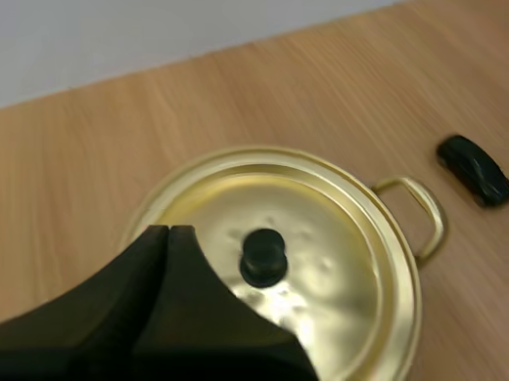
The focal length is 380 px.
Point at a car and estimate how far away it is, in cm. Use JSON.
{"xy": [476, 168], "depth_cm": 31.0}
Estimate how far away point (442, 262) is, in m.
0.28
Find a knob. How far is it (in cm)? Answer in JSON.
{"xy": [263, 256], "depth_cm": 21.0}
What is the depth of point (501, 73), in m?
0.40
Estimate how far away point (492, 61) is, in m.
0.41
